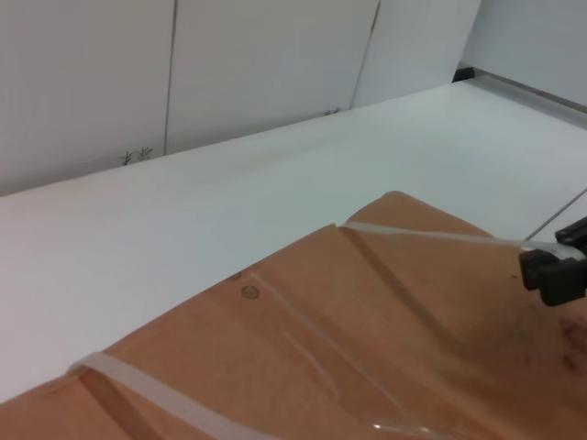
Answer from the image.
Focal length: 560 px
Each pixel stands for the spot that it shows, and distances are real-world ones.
Distance (pixel x=559, y=427, pixel x=122, y=407): 13 inches
Distance (pixel x=104, y=397, pixel x=316, y=248): 10 inches
Distance (pixel x=449, y=41, pixel x=74, y=133): 31 inches
pixel x=419, y=267 z distance from camera: 23 inches
